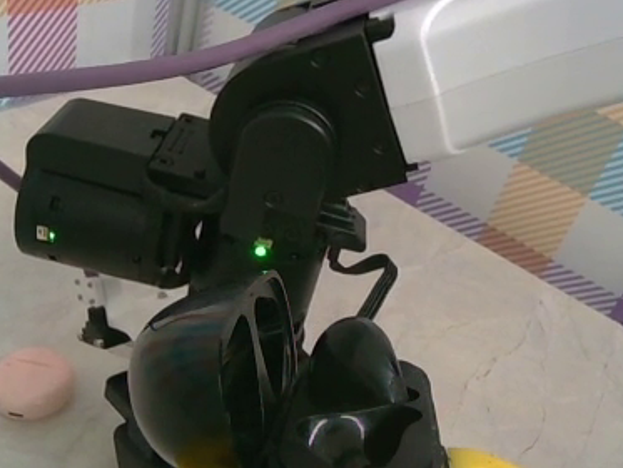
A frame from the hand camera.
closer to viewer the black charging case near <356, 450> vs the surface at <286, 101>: The black charging case near <356, 450>.
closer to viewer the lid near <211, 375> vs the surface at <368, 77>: The lid near <211, 375>.
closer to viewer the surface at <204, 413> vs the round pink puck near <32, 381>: The surface at <204, 413>.
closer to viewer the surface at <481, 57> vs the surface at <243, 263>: The surface at <481, 57>.
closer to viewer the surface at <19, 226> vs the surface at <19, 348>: The surface at <19, 226>.
